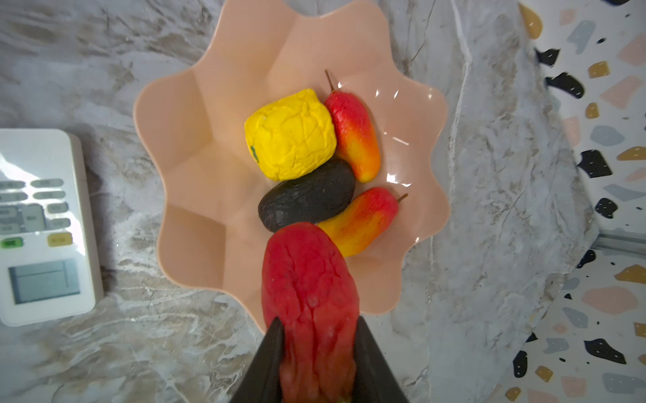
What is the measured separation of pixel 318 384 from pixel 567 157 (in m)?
0.53

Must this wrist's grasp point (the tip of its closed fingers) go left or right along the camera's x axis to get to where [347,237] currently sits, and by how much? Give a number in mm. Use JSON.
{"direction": "right", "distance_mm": 27}

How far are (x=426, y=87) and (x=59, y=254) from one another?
0.32m

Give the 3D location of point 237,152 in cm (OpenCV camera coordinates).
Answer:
(-7.0, -3.8, 19.9)

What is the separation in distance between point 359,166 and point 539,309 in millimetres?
437

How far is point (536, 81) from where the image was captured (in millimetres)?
339

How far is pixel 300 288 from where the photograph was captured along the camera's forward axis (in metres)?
0.09

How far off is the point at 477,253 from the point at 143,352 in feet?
1.35

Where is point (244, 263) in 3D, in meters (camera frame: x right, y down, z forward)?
(-0.061, 0.051, 0.191)

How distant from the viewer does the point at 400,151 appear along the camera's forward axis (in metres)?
0.23

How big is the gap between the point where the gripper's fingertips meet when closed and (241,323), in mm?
168

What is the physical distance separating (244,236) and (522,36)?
0.45 m

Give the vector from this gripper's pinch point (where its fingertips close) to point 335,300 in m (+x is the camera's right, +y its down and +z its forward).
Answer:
(0.008, -0.015, -0.010)

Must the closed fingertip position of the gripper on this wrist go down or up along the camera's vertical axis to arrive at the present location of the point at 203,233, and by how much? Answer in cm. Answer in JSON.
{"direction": "up", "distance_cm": 2.5}

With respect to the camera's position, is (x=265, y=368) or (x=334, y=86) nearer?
(x=265, y=368)

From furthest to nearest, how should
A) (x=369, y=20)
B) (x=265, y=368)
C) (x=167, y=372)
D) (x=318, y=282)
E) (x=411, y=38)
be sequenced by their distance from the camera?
(x=411, y=38), (x=167, y=372), (x=369, y=20), (x=318, y=282), (x=265, y=368)

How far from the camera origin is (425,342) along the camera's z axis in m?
0.31

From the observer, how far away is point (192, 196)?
0.563 feet

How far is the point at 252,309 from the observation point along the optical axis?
175mm

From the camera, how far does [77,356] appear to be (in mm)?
188

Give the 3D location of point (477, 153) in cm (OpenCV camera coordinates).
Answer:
(22.1, -5.7, 31.3)

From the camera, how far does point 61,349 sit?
0.604 feet

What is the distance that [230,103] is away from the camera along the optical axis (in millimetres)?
182

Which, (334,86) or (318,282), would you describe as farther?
(334,86)

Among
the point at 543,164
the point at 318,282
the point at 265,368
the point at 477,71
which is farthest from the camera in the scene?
the point at 543,164

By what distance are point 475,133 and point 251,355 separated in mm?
376

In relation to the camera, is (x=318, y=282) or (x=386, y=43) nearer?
(x=318, y=282)
